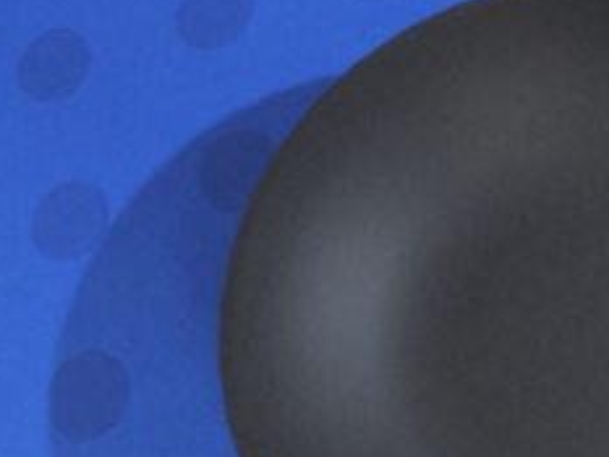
**Question:** Which is closer to where the photo was taken from, the spot at x=108, y=110 or the spot at x=369, y=103?
**Answer:** spot at x=369, y=103

**Question:** Which is closer to where the photo was taken from, the spot at x=176, y=176 or the spot at x=510, y=37?
**Answer:** spot at x=510, y=37

**Question:** Which is closer to where the photo was taken from, the spot at x=66, y=332 or the spot at x=294, y=165?
**Answer:** spot at x=294, y=165

